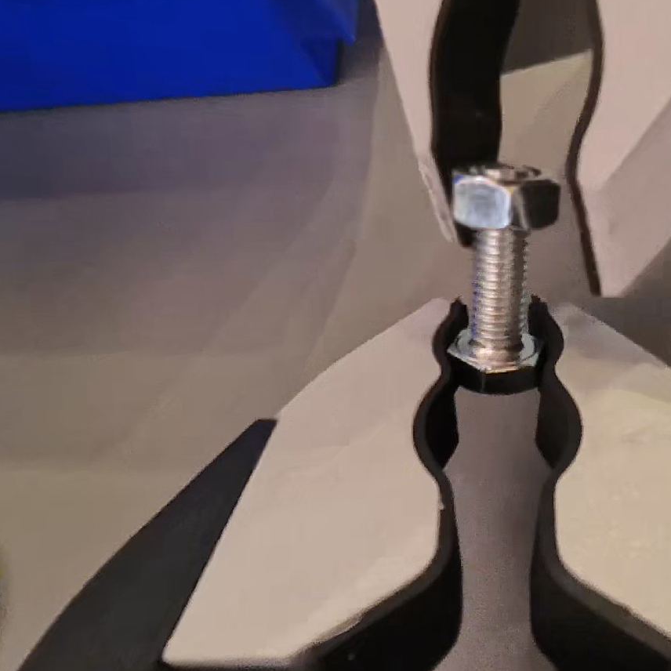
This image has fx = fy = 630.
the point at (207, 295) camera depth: 0.217 m.
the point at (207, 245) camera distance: 0.222 m.
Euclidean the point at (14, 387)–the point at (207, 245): 0.077 m.
